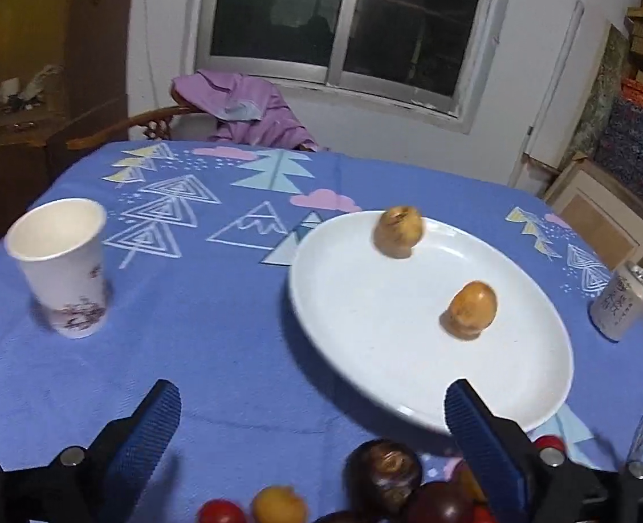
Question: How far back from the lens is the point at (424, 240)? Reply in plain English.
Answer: In camera coordinates, the point at (424, 240) has a depth of 36.3 cm.

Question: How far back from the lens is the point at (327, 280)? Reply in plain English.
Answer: In camera coordinates, the point at (327, 280) has a depth of 29.2 cm.

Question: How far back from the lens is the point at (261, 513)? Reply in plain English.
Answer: In camera coordinates, the point at (261, 513) has a depth of 13.7 cm.

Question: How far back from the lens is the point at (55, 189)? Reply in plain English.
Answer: In camera coordinates, the point at (55, 189) has a depth of 35.5 cm.

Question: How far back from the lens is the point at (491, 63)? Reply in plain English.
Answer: In camera coordinates, the point at (491, 63) has a depth of 113.0 cm.

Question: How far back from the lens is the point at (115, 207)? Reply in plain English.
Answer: In camera coordinates, the point at (115, 207) has a depth of 35.0 cm.

